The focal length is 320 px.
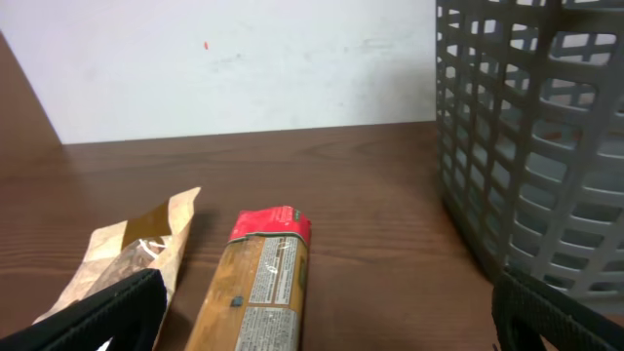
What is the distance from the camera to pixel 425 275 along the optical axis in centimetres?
30.5

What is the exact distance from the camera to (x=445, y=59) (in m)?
0.303

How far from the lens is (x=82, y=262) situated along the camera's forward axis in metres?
0.353

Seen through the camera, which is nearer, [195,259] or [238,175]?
[195,259]

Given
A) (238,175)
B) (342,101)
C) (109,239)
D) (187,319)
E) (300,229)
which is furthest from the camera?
(342,101)

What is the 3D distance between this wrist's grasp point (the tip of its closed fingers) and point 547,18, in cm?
17.4

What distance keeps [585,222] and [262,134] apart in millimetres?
525

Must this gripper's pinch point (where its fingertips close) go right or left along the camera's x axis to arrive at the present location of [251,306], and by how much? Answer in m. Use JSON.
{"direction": "left", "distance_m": 0.050}

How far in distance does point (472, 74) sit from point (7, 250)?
547 mm

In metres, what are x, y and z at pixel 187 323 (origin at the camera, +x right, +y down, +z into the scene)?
(-0.112, 0.130, 0.277)

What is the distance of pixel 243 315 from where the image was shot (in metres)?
0.246

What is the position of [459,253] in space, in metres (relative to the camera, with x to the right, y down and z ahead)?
(0.149, 0.080, 0.325)

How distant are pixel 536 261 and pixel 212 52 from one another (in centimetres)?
55.8

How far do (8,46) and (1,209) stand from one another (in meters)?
0.304

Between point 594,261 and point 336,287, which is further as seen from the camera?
point 336,287

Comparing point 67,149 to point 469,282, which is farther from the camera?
point 67,149

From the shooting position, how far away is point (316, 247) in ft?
1.144

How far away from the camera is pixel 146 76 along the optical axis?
58.7cm

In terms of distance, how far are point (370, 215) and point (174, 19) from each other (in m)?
0.465

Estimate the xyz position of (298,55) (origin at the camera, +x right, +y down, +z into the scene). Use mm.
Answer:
(-28, -214, 561)

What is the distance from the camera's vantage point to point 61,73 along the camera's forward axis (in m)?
0.587

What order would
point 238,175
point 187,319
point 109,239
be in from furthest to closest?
1. point 238,175
2. point 109,239
3. point 187,319

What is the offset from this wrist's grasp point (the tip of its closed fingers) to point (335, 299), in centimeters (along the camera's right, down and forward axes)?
(2.0, 8.0, 19.4)

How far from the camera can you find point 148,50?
562 mm

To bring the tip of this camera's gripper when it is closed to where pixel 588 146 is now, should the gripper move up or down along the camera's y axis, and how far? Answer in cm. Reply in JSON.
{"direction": "up", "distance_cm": 4.8}

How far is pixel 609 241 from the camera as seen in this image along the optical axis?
0.191 m

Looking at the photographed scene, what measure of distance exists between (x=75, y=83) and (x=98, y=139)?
0.118m
